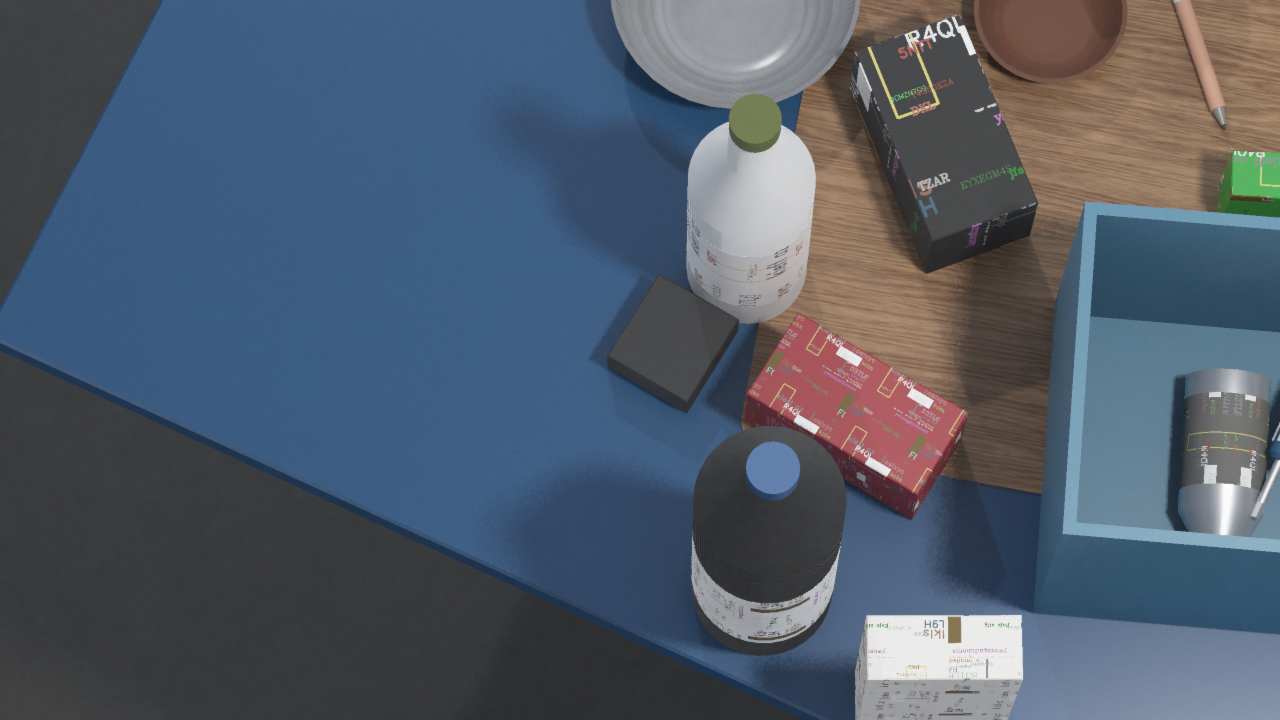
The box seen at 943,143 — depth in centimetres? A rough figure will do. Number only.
288
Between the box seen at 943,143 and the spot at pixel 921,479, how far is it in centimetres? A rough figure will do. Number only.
21
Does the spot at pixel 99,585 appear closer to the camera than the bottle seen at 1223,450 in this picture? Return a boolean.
false
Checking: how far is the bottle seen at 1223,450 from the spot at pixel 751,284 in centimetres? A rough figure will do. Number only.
31
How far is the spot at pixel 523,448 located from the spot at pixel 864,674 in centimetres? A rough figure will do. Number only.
30
